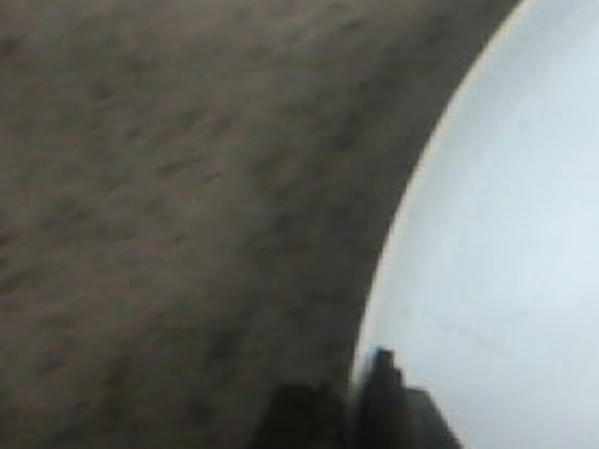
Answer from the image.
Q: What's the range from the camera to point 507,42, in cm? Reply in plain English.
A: The range from the camera to point 507,42 is 15.7 centimetres.
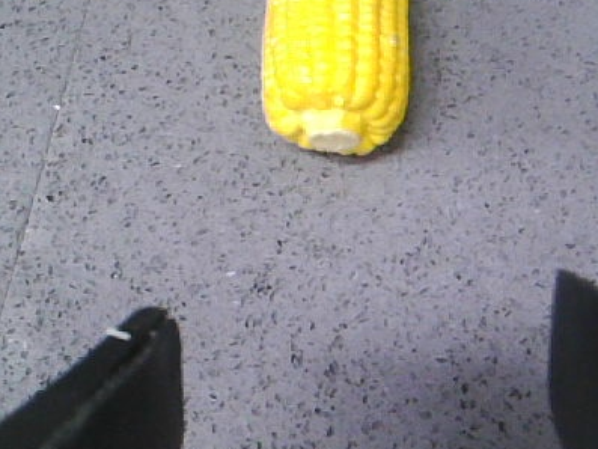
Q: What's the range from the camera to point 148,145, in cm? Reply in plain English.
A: The range from the camera to point 148,145 is 27.8 centimetres.
